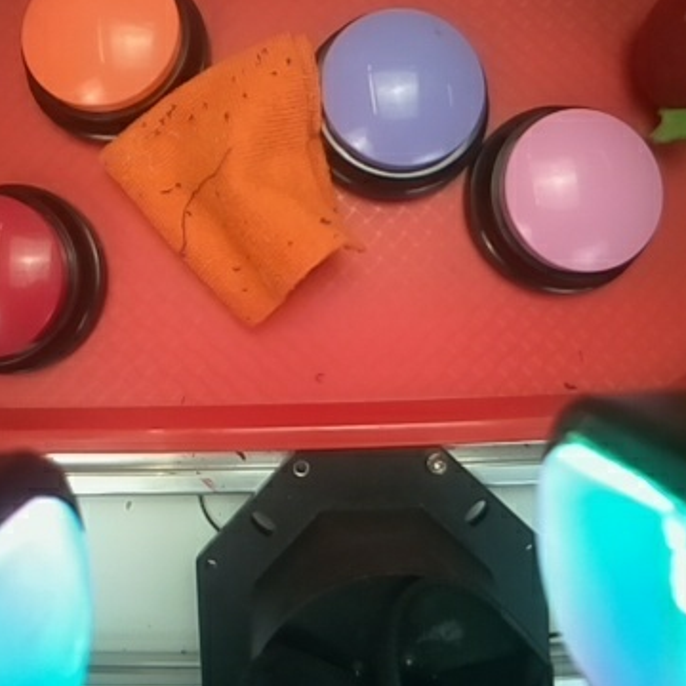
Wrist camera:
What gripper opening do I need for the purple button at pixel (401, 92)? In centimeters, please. 6.8 centimeters.
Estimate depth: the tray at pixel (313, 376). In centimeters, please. 27.9 centimeters.
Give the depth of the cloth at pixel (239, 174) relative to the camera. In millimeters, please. 242 millimeters.
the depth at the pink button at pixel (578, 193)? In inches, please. 10.0 inches.
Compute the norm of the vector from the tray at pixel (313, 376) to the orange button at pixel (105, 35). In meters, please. 0.167 meters.
